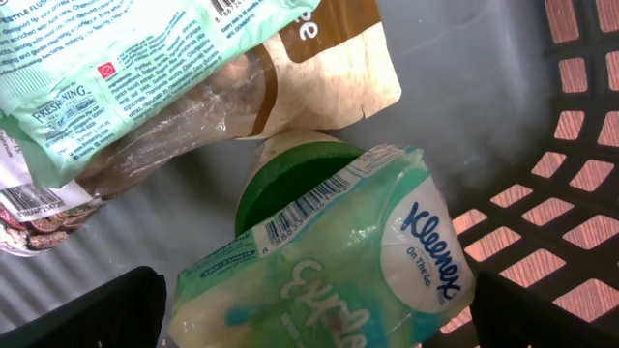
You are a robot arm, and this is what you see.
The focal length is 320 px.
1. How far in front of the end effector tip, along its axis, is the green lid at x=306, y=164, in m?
Something like 0.019 m.
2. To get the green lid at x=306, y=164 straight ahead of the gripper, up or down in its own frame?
You'd move up.
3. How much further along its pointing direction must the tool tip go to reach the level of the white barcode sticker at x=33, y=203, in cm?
Roughly 4.4 cm.
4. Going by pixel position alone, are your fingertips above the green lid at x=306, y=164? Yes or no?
No.
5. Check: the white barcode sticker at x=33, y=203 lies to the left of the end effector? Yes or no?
Yes
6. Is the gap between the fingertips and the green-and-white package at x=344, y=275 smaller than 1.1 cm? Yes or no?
No
